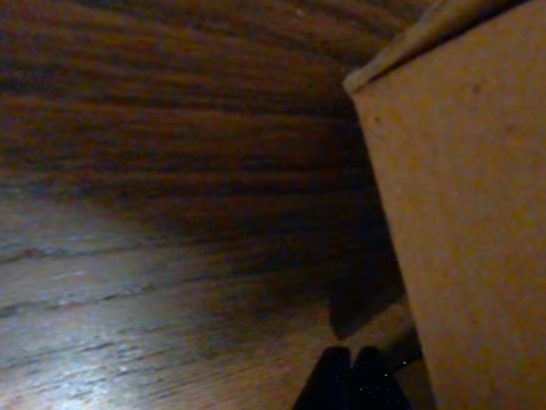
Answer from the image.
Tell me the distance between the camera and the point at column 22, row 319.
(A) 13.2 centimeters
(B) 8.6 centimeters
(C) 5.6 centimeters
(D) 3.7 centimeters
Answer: C
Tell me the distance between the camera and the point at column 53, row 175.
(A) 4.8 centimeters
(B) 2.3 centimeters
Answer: A
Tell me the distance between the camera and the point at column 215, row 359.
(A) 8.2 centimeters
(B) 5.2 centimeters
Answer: A
